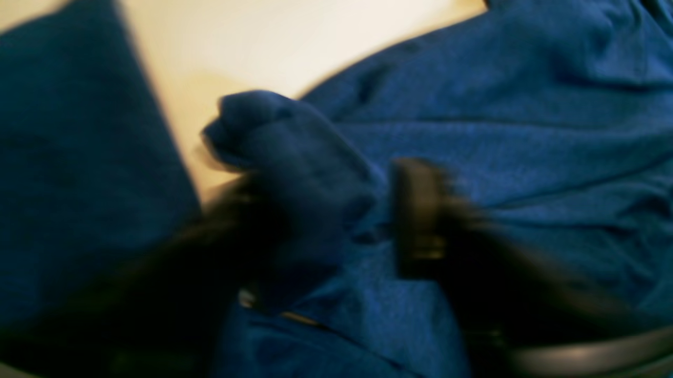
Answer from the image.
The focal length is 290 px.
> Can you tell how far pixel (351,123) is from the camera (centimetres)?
13.0 centimetres
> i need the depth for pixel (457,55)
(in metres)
0.144 metres
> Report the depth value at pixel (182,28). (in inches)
5.1 inches
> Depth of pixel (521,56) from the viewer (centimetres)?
15.1 centimetres
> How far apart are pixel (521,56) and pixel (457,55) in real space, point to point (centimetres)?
3.9 centimetres
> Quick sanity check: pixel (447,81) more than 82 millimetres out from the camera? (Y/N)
Y
